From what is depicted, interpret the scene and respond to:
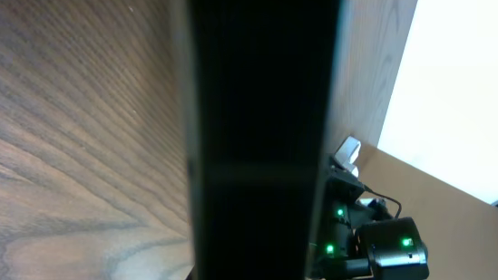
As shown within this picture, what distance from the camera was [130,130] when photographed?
18.2 centimetres

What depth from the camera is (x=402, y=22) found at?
0.519m

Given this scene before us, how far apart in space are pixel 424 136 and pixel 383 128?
12.6 cm

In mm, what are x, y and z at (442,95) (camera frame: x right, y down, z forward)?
(437, -103, 666)

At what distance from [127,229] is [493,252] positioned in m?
1.023

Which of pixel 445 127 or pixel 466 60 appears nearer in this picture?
pixel 466 60

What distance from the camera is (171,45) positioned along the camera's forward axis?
17.3 centimetres

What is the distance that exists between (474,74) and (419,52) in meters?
0.109

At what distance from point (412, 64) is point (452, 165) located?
1.265ft

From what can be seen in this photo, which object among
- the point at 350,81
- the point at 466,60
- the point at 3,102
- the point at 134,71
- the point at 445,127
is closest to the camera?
the point at 3,102

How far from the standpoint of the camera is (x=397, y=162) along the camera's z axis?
1.013 m

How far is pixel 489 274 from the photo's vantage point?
81.1cm

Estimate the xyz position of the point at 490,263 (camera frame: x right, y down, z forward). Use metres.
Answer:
(0.678, 0.347, 0.821)

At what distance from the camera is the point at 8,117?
0.127 meters

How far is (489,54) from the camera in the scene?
525mm

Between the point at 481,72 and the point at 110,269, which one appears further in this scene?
the point at 481,72

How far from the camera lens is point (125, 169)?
0.194m
